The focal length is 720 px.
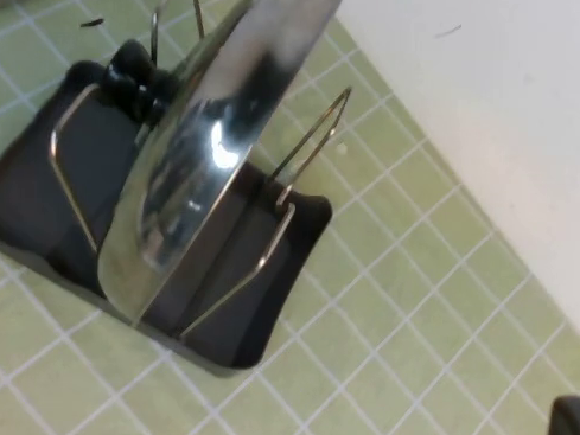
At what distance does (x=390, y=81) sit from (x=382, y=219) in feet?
0.417

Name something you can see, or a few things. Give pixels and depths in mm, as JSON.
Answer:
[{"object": "lid", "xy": [215, 146], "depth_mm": 297}, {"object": "rack", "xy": [12, 203], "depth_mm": 462}]

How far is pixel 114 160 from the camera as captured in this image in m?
0.497

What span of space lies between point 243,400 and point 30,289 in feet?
0.490

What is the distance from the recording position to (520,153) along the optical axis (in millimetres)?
556

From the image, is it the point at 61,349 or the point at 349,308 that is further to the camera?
the point at 349,308

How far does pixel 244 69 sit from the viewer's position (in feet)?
0.977

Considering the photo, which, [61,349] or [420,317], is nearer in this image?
[61,349]

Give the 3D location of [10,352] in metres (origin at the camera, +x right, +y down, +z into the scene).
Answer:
(-0.163, 0.079, 0.426)

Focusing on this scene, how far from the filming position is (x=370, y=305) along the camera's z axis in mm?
531

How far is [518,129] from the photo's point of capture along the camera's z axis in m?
0.547

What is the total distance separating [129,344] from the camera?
17.84 inches

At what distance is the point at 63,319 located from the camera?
44.5 cm

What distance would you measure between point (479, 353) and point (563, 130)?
0.586ft

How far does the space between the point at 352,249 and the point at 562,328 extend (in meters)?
0.198

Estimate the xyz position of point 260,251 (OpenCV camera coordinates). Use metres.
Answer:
(-0.021, 0.025, 0.513)

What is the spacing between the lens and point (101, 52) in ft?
1.728

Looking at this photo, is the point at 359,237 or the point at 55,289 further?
the point at 359,237
